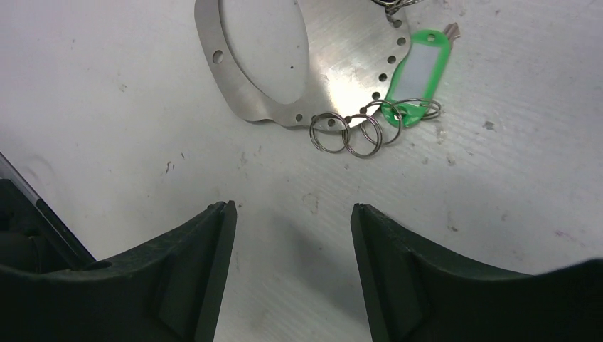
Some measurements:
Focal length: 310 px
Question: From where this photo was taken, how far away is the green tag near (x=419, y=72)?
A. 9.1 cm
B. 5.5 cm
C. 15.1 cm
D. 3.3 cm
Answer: C

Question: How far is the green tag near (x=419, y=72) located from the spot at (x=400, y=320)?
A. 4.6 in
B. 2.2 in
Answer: A

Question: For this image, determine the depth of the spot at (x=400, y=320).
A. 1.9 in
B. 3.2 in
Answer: B

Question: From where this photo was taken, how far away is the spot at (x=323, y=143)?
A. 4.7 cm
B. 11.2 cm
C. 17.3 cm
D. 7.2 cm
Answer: C

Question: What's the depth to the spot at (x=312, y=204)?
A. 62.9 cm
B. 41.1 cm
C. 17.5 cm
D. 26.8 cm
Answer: C

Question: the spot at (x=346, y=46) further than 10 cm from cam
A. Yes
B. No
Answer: A

